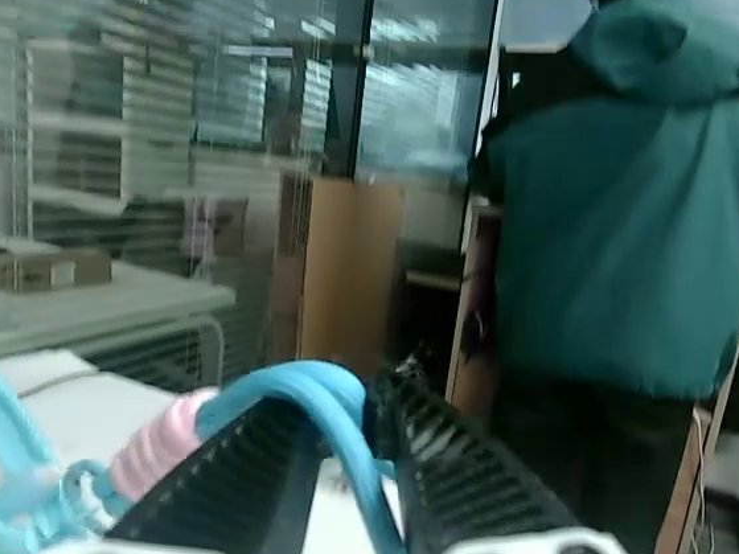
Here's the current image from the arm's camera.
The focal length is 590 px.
Comparing the point at <532, 185> and the point at <154, 542>, the more distant object is the point at <532, 185>.
From the point at <116, 341> to the point at <496, 397> it is 69.9 cm.
The point at <506, 314> and the point at <532, 185> are 23.5 cm apart.
The camera is separated from the point at <116, 341> by 102.0 cm.
